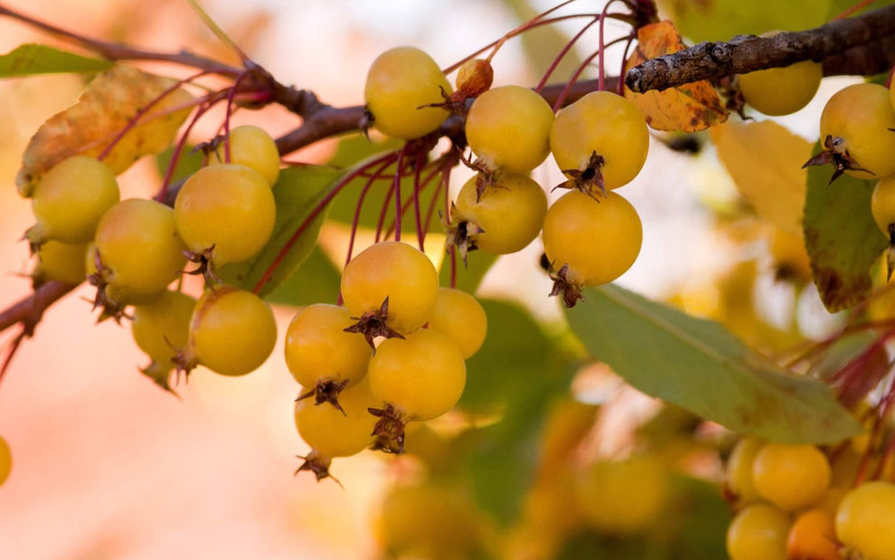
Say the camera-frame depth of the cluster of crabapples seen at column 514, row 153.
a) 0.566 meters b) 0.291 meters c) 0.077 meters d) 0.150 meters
d
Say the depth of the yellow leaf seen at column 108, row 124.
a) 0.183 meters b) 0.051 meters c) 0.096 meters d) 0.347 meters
a
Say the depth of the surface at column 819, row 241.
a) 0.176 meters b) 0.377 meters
a
